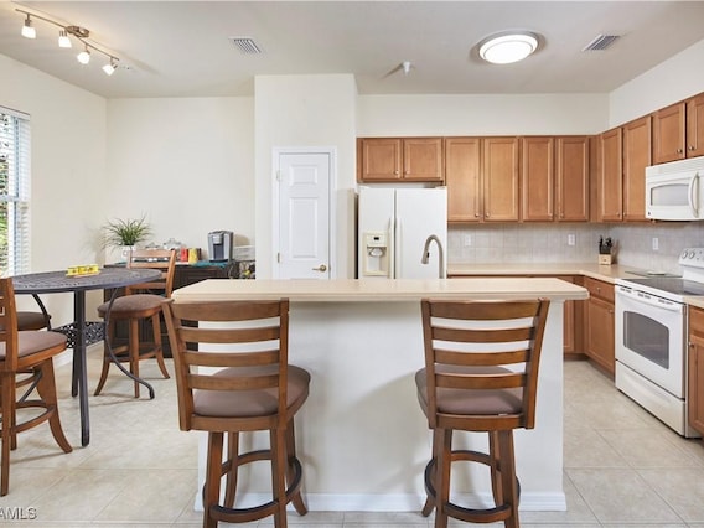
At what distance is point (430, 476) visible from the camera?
1800 mm

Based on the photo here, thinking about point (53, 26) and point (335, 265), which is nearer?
point (53, 26)

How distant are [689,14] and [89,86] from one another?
4.95 m

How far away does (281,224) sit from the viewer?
4157 millimetres

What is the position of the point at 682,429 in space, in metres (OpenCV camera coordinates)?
(2.00, 1.00, 2.69)

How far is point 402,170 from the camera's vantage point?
4.53 metres

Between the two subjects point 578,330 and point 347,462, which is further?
point 578,330

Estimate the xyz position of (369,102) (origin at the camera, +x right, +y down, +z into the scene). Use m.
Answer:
(0.19, -1.69, 4.61)

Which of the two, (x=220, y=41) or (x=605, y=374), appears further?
(x=605, y=374)

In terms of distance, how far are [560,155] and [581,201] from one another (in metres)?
0.51

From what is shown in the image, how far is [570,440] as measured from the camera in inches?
106

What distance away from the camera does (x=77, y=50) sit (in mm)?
3460

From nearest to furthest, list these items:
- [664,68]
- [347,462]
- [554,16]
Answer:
1. [347,462]
2. [554,16]
3. [664,68]

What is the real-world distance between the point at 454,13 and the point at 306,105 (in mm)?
1654

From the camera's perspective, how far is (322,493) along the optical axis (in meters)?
2.01

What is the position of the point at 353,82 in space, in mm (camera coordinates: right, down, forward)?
(17, -1684, 4087)

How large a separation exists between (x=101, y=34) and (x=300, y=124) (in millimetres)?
1669

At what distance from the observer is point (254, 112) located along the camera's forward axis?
442 cm

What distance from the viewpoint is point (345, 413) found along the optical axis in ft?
6.57

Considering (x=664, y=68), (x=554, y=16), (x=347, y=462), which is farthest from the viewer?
(x=664, y=68)

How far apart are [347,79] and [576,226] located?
284cm

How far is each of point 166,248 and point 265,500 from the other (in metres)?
3.33

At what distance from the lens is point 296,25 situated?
3.00 metres
